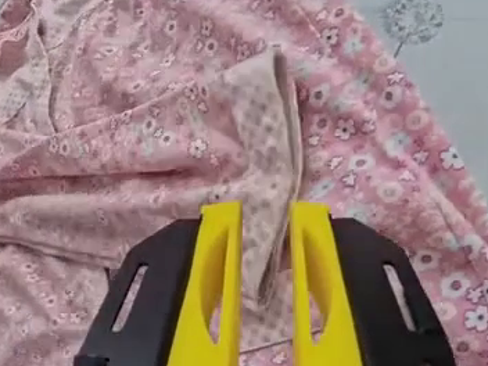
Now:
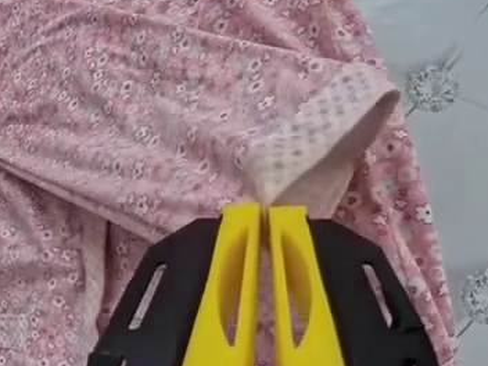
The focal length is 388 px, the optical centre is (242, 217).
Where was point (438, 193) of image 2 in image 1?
[458, 130]
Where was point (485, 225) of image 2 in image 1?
out of view
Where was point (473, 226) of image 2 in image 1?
out of view
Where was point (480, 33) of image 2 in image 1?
out of view
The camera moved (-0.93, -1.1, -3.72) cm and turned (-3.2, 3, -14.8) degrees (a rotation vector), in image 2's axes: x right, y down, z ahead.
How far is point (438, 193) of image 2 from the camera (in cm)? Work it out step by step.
Same point in image 1: (458, 130)
Lens distortion: too large to triangulate
Estimated depth ~ 22.3 cm
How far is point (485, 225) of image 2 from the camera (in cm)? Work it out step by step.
Same point in image 1: out of view, so can't triangulate
Estimated depth ~ 20.9 cm
